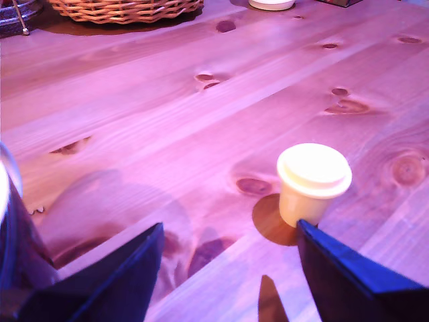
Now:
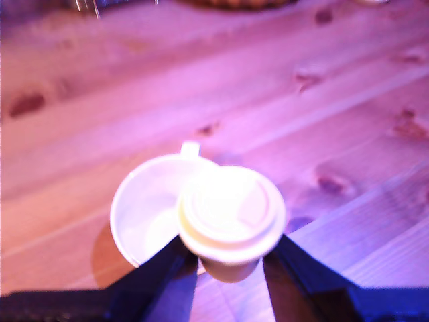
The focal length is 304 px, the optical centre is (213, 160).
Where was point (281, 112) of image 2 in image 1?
[179, 113]
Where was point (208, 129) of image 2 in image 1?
[72, 146]
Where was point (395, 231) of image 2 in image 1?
[365, 232]
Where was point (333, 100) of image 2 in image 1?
[246, 93]
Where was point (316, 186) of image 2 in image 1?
[234, 190]
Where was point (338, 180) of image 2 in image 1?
[265, 177]
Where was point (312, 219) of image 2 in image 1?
[232, 239]
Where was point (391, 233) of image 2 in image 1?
[360, 237]
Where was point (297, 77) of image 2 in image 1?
[199, 77]
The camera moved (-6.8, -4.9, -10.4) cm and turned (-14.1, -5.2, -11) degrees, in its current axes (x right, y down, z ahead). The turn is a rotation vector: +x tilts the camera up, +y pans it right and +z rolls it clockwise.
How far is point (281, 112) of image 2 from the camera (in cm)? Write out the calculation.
Match in image 1: (179, 113)
Lens distortion: small
With the camera's turn undone = (179, 113) rotated by (14.1, 5.2, 11) degrees = (223, 29)
Parallax in y = 29 - 112 = -83 px
Pixels from centre = 29 - 160 = -131 px
Depth = (focal length × move down - pixels from centre × move ahead) / parallax = (304 × (-4.9) - (-131) × (-10.4)) / (-83) = (-1489.6 - 1362.4) / (-83) = -2852 / (-83) = 34.4 cm
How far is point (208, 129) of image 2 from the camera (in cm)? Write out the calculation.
Match in image 1: (72, 146)
Lens distortion: small
With the camera's turn undone = (72, 146) rotated by (14.1, 5.2, 11) degrees = (110, 46)
Parallax in x = 110 - 208 = -98 px
Pixels from centre = 110 - 213 = -103 px
Depth = (focal length × move right - pixels from centre × move ahead) / parallax = (304 × (-6.8) - (-103) × (-10.4)) / (-98) = (-2067.2 - 1071.2) / (-98) = -3138.4 / (-98) = 32.0 cm
